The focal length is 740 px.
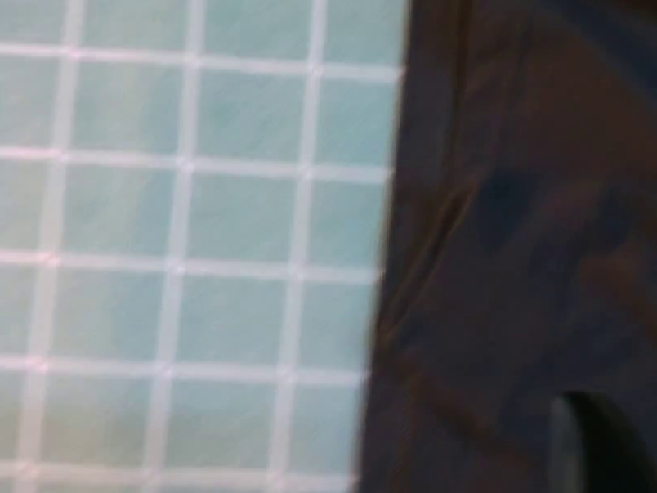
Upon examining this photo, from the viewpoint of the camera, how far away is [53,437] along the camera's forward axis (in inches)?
11.42

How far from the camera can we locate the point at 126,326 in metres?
0.292

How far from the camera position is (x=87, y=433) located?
29.0cm

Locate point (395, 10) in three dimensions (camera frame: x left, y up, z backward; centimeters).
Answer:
(-2.7, 9.4, -29.5)

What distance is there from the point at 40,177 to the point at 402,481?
0.184 metres

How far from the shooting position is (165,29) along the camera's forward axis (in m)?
0.296

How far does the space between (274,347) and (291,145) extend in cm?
8.0

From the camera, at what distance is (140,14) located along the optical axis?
29.6 centimetres

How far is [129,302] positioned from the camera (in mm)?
292

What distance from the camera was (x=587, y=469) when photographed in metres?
0.090

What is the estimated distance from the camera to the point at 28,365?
0.291 m

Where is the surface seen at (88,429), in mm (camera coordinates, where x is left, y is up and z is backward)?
(92, -71, -290)

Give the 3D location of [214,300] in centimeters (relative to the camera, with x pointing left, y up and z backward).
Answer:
(4.4, -2.1, -29.2)

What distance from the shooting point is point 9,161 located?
29.4 cm

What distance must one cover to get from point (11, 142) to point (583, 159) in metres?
0.223

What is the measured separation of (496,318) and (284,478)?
105 mm

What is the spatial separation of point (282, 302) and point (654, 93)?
0.169 m

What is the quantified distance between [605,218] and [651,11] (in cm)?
8.5
